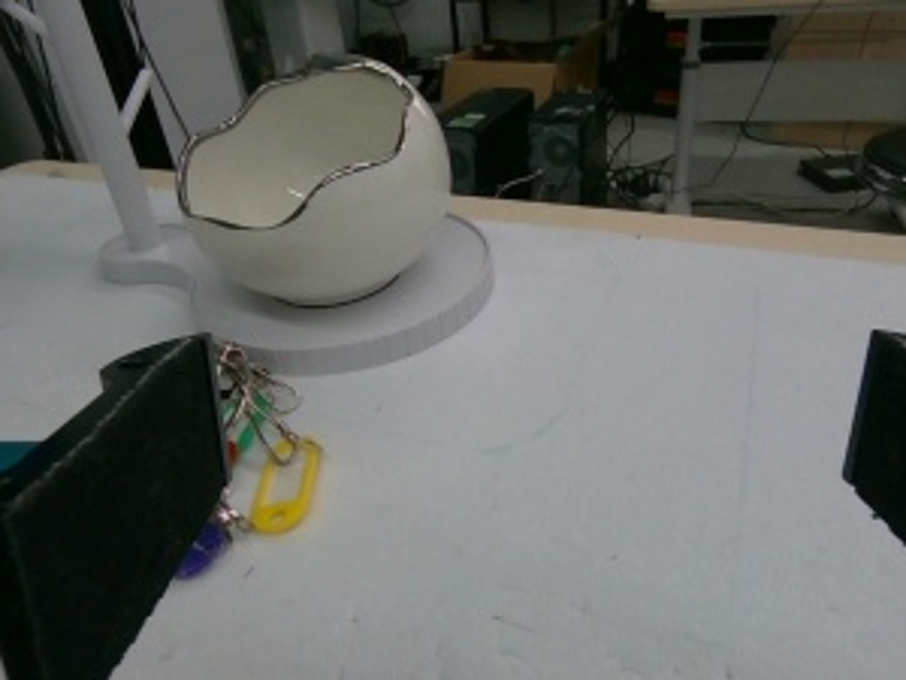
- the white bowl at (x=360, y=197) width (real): 4.7 inches
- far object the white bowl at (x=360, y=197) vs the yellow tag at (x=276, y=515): the white bowl
